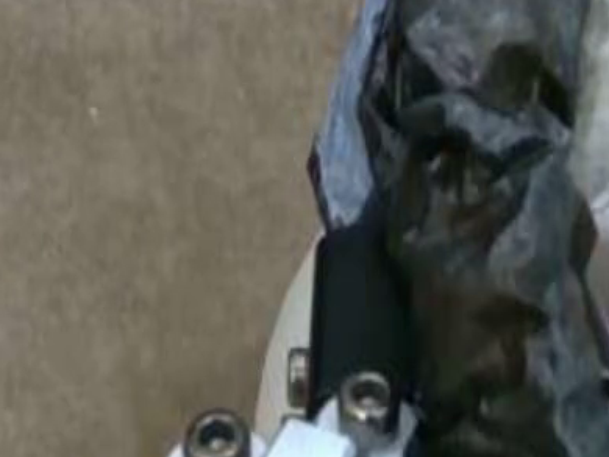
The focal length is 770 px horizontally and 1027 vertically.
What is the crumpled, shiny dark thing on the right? Looks like a plastic bag
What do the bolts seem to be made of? Shiny metal
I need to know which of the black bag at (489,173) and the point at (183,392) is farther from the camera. point at (183,392)
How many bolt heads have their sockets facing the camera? There are two bolt heads with sockets facing the camera.
